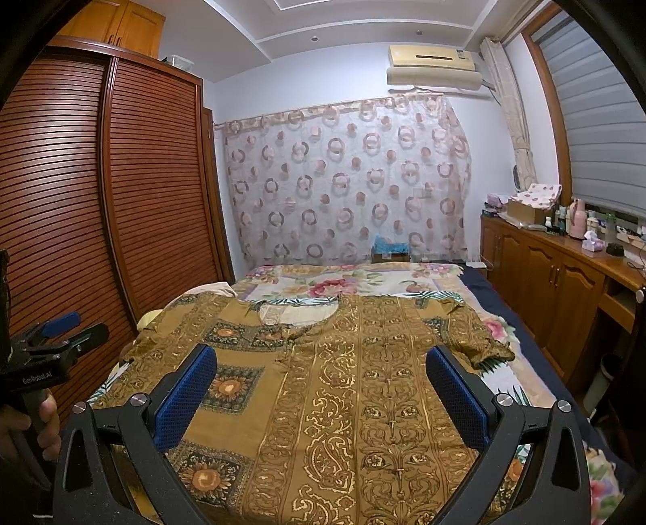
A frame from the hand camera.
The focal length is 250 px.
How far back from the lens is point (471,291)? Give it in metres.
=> 1.12
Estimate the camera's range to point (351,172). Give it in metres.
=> 2.01
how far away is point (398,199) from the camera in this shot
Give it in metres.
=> 2.01
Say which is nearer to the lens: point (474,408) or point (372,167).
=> point (474,408)
